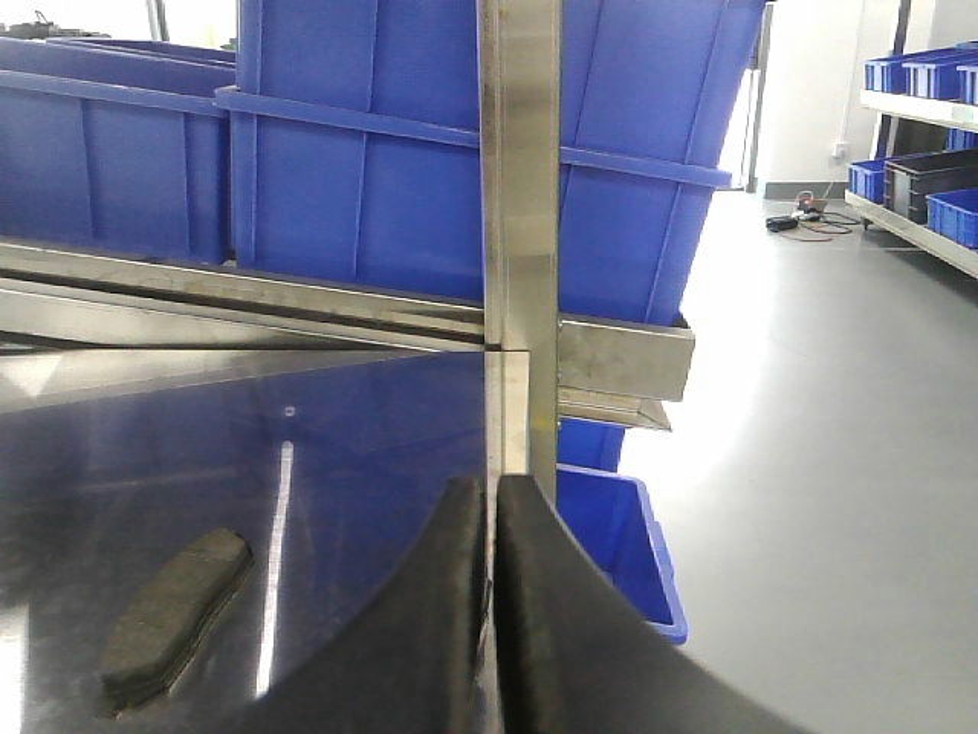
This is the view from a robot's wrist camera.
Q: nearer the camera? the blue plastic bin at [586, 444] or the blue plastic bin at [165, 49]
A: the blue plastic bin at [165, 49]
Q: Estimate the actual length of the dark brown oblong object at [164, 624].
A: about 3.8 inches
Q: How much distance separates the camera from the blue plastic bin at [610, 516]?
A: about 50.0 inches
